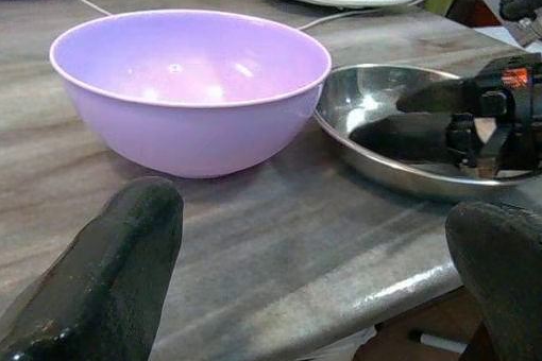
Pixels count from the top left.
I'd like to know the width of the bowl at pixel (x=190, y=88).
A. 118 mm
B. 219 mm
A.
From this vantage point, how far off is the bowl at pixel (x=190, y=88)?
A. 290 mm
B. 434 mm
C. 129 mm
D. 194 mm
A.
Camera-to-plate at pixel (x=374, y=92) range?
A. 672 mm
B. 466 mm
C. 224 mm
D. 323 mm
D.
